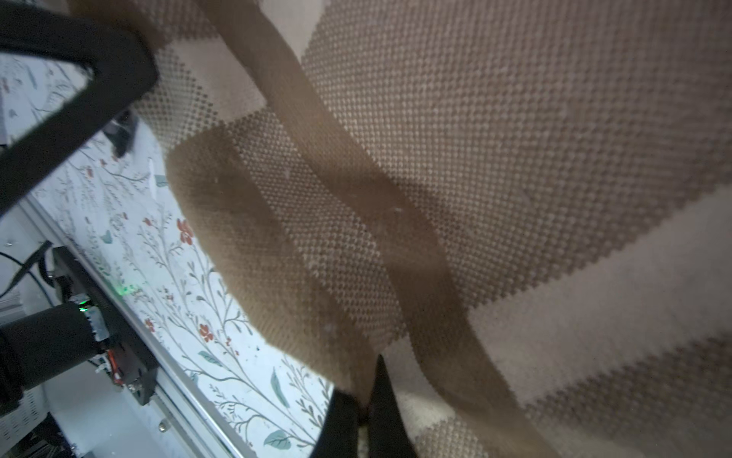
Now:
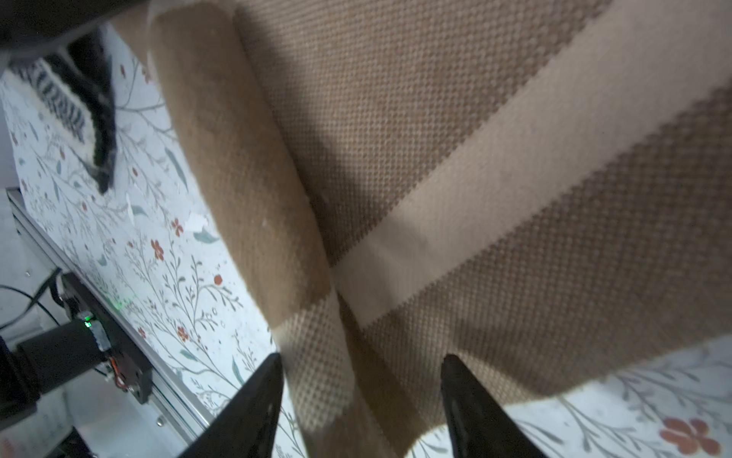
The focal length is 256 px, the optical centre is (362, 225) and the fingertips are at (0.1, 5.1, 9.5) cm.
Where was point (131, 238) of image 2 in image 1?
[149, 214]
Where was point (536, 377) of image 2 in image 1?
out of view
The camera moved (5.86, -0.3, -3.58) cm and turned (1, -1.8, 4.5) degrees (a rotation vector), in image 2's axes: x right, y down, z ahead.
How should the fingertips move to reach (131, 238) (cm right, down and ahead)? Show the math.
Match in image 1: (149, 214)
Lens distortion: small
With the camera's turn undone = (149, 214) rotated by (-1, 1.8, -4.5) degrees = (162, 235)
Shift in x = 162 - 131 = 31 px
Pixels from centre = 162 - 362 = -200 px
Depth = (focal length × move right - pixels from centre × move ahead) / shift = (256 × 5.86 - (-200) × (-3.58)) / 31 = (1500.16 - 716) / 31 = 784.16 / 31 = 25.3 cm
Right of the camera = (x - centre x) × depth / focal length = (131 - 362) × 25.3 / 256 = -22.8 cm
Down from the camera = (y - centre y) × depth / focal length = (238 - 225) × 25.3 / 256 = 1.3 cm
From the fingertips = (right, down, depth) - fingertips = (-22.8, 1.3, 25.3) - (0.1, 5.1, 9.5) = (-22.9, -3.8, 15.8) cm
Between the fingers? no
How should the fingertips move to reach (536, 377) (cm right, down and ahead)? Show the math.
Match in image 1: out of view, so can't triangulate
Estimated depth ≈ 9.8 cm
Right of the camera ≈ 6.7 cm
Down from the camera ≈ 5.4 cm
From the fingertips = (right, down, depth) - fingertips = (6.7, 5.4, 9.8) - (0.1, 5.1, 9.5) = (6.6, 0.3, 0.3) cm
Between the fingers? no
